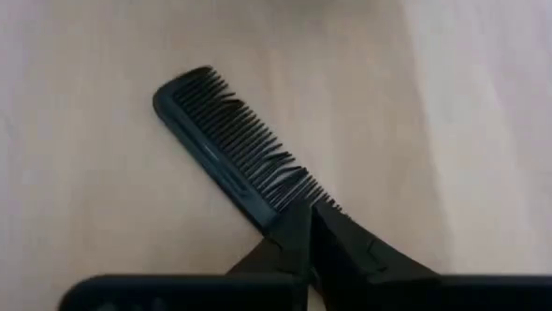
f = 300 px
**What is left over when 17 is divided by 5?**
Dividing 17 by 5 leaves a remainder of 2.

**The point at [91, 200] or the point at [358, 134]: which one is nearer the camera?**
Comparing the point at [91, 200] and the point at [358, 134], the smaller distance from the camera belongs to the point at [91, 200].

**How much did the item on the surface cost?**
The photo can't show that.

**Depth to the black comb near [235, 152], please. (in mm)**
The photo places the black comb near [235, 152] at a depth of 116 mm.

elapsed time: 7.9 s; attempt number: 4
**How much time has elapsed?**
7.9 s

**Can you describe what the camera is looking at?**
A dark comb with some bent or uneven teeth lies diagonally on a pale, light-brown surface. The dark fingers of a gripper reach in from the bottom edge and cover the comb's lower end. The picture is somewhat blurry.

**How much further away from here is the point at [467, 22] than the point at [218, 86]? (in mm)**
The front-to-back separation from the point at [218, 86] back to the point at [467, 22] is 42 mm.

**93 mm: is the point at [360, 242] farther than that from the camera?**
No

